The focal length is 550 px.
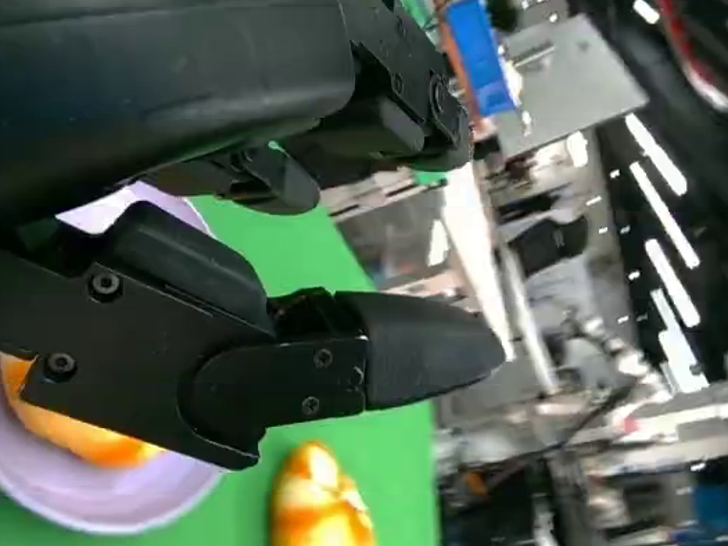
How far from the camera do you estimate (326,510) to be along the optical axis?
0.362 meters

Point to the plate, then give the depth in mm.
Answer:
[94, 492], 246 mm

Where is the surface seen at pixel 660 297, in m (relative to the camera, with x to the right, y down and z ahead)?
(2.787, 0.228, 5.107)

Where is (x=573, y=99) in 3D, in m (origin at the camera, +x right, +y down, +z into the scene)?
(0.530, -0.443, 1.362)

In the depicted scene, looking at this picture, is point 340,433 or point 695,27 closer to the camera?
point 340,433

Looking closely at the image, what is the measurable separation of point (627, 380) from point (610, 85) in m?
1.474

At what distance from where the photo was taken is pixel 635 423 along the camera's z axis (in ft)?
8.101

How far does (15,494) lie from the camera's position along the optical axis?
0.651 ft

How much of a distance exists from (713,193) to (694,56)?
1300 millimetres

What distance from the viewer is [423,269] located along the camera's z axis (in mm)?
1448

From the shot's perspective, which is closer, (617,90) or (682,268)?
(617,90)

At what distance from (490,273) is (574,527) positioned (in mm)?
1771

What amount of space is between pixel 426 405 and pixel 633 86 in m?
1.020

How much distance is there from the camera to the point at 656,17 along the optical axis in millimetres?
5160

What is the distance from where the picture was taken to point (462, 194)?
1524 millimetres

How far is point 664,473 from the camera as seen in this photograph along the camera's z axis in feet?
9.436

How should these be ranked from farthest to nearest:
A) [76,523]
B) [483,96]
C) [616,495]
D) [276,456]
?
[616,495] > [483,96] > [276,456] > [76,523]

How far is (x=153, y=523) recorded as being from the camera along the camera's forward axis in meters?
0.245
